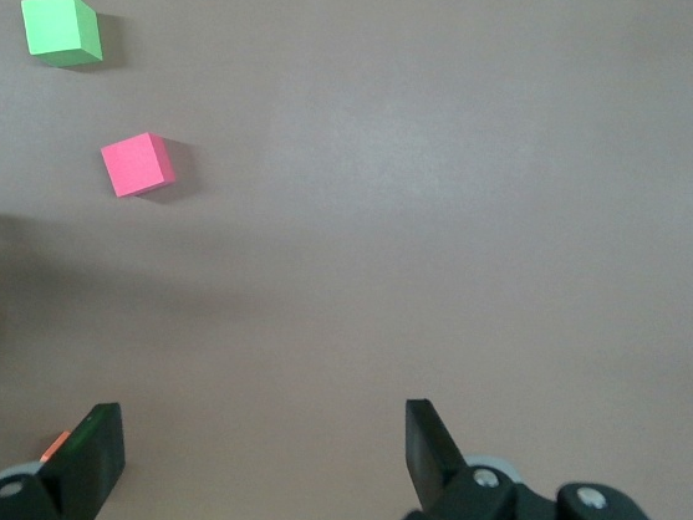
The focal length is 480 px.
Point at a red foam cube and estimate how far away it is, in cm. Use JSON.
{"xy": [137, 166], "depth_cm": 55.9}
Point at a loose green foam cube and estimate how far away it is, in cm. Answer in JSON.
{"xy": [61, 29], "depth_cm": 54.5}
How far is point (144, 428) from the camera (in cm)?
65.4
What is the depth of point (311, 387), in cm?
64.7
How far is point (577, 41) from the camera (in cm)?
60.1
